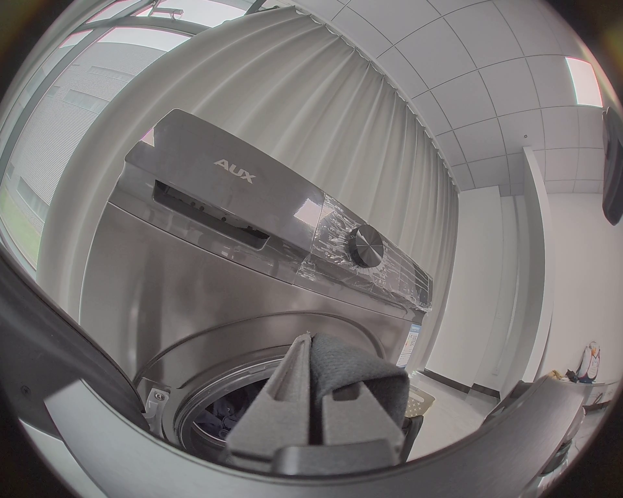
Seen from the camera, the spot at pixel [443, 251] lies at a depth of 65.9 inches.
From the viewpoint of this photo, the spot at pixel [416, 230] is 51.2 inches away.
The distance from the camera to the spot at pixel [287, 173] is 7.1 inches.
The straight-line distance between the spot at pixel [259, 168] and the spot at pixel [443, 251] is 87.4 inches.
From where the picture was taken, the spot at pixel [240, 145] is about 6.1 inches away.
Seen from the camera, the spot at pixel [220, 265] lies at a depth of 5.8 inches.
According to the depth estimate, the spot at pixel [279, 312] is 6.9 inches from the camera.
